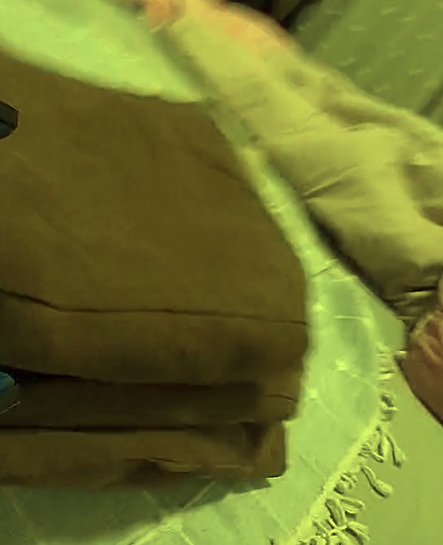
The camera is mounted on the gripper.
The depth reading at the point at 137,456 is 17 cm.
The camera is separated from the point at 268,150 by 82 cm.
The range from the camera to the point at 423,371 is 60 cm.
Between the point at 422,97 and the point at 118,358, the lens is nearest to the point at 118,358.
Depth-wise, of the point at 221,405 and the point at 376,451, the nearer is the point at 221,405.
